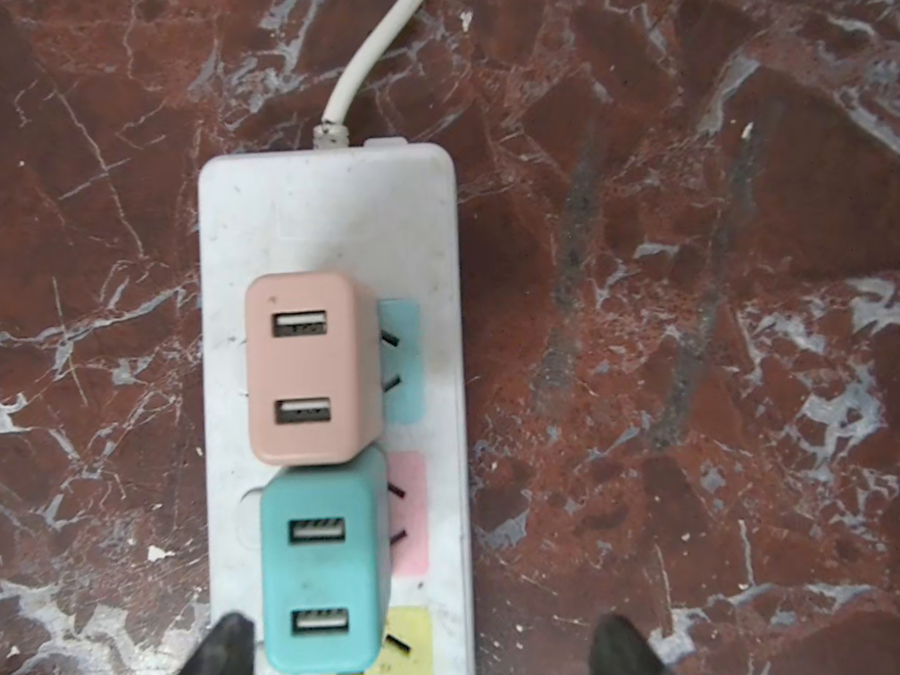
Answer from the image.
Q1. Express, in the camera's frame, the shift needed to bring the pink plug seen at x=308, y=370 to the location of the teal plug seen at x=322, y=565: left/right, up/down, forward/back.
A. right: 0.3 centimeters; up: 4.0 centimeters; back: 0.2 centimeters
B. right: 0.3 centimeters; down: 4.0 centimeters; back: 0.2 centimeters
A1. B

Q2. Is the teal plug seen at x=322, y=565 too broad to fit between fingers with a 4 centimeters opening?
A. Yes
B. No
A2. B

